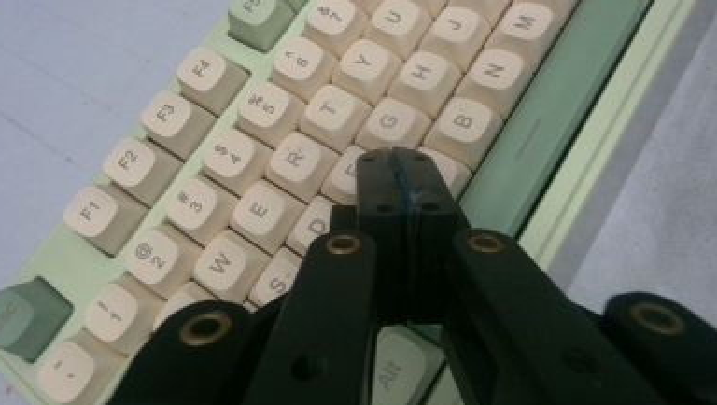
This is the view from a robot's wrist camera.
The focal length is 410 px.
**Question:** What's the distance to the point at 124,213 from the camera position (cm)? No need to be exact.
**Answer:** ~14 cm.

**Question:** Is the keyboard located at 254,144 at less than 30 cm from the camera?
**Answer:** Yes.

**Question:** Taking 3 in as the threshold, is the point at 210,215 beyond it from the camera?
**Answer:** Yes.

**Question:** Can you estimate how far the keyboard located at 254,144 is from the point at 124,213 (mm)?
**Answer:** ~52 mm.

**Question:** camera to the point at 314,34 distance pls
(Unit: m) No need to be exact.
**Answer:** ~0.16 m.

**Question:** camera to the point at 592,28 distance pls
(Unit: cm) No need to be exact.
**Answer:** ~14 cm.

